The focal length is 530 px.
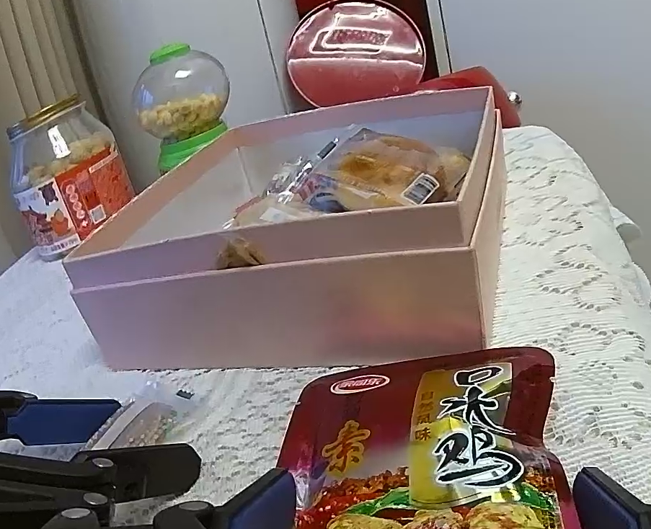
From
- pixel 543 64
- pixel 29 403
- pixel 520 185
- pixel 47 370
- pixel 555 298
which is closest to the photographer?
pixel 29 403

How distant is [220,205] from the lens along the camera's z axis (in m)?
0.38

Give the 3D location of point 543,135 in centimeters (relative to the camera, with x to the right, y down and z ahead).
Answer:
(17.6, -11.3, 41.7)

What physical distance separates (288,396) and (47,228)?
0.38 meters

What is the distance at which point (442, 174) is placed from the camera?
0.830 ft

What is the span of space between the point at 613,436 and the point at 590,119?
724 millimetres

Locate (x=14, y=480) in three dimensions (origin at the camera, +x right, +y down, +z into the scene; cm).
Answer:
(-9.6, 5.7, 13.1)

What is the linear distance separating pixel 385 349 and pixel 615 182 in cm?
73.7

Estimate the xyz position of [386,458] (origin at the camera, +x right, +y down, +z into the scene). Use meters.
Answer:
(0.015, 0.051, 0.135)

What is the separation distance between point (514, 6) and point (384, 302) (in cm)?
67.7

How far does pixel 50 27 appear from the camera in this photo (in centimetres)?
66.5

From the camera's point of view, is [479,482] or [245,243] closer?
[479,482]

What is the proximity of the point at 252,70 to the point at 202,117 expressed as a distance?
1.085ft

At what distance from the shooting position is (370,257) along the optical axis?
19.2cm

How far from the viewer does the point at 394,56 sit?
0.73m

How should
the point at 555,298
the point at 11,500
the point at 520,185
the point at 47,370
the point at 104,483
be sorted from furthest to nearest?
the point at 520,185 > the point at 47,370 > the point at 555,298 > the point at 104,483 > the point at 11,500

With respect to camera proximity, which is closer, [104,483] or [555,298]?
[104,483]

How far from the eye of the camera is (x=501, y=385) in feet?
0.48

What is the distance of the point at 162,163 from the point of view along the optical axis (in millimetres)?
465

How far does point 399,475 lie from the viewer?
12.8cm

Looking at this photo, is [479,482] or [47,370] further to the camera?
[47,370]

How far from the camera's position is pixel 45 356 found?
12.56 inches

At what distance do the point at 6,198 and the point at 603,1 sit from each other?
862 mm
